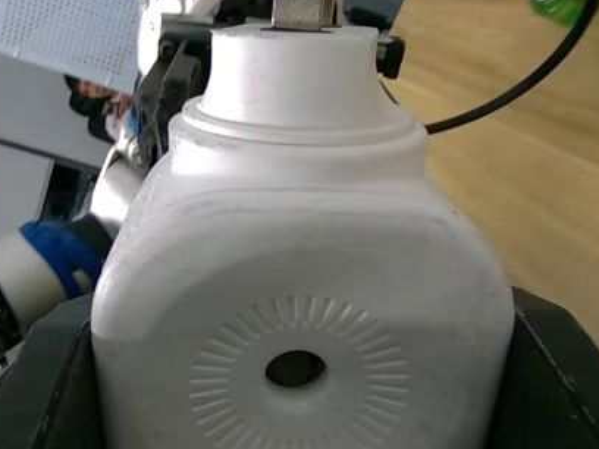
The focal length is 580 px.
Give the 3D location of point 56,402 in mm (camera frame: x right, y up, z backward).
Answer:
(-28, -21, -62)

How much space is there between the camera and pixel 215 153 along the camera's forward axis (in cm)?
7.3

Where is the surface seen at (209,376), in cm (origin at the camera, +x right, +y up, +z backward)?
(-1.2, -2.1, -7.6)

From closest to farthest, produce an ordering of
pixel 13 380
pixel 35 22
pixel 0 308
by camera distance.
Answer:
1. pixel 13 380
2. pixel 0 308
3. pixel 35 22

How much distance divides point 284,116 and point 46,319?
4.4cm

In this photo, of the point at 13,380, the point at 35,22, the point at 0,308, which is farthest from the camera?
the point at 35,22

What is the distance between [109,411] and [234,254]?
30mm

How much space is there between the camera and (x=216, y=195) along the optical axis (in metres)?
0.070

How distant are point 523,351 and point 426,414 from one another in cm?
1.6

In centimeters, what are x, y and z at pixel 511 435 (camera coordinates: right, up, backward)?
(2.9, -2.9, -8.1)

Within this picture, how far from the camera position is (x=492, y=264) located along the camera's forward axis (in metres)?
0.075

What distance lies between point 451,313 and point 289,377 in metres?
0.024

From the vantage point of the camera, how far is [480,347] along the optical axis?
0.077 meters

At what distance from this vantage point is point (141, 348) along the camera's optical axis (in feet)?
0.238

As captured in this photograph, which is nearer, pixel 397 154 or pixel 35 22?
pixel 397 154

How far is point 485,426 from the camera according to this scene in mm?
84

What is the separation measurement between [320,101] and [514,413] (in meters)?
0.050

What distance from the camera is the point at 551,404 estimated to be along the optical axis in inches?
2.75

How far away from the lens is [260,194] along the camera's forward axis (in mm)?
70

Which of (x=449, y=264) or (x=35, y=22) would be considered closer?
(x=449, y=264)

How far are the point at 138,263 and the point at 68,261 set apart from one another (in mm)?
269

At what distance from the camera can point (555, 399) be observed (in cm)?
6.9
